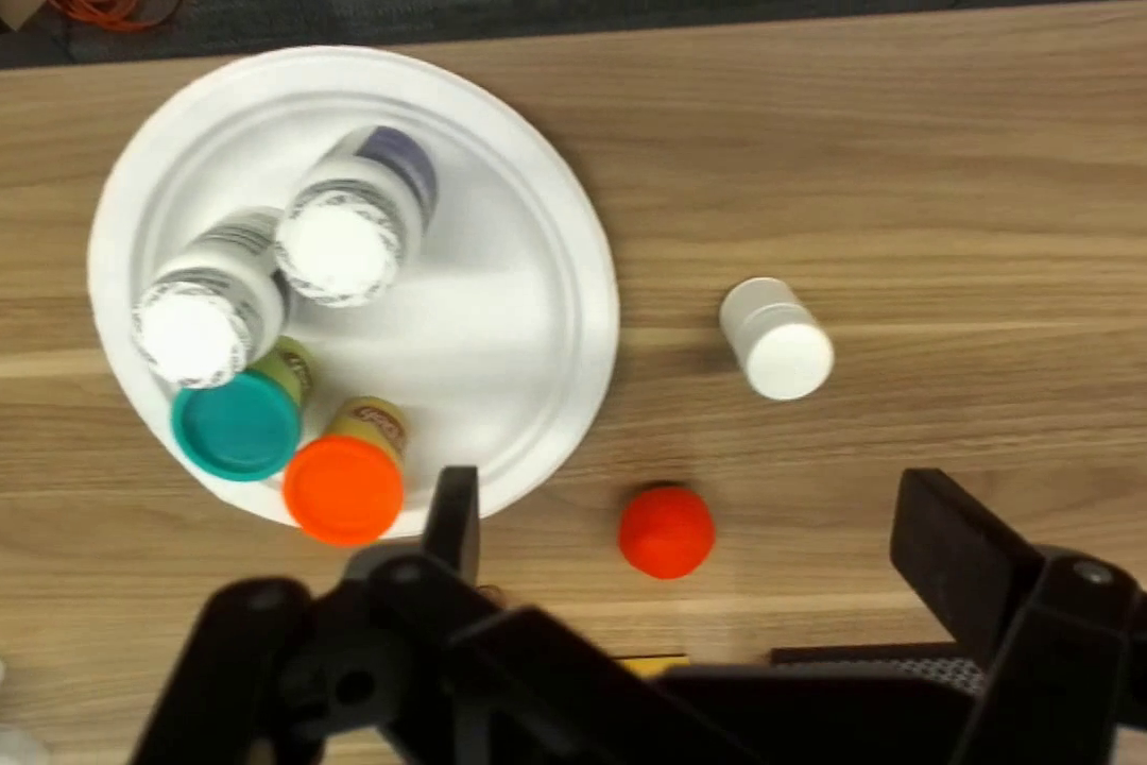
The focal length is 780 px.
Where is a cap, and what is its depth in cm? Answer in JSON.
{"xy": [664, 524], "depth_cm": 35.5}
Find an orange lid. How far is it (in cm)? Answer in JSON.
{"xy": [343, 479], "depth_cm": 32.4}
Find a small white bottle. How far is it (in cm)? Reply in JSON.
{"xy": [362, 208], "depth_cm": 24.0}
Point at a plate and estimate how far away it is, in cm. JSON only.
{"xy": [480, 346], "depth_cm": 35.3}
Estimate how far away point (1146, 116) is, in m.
0.31
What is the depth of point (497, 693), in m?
0.09
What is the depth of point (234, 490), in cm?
36.7
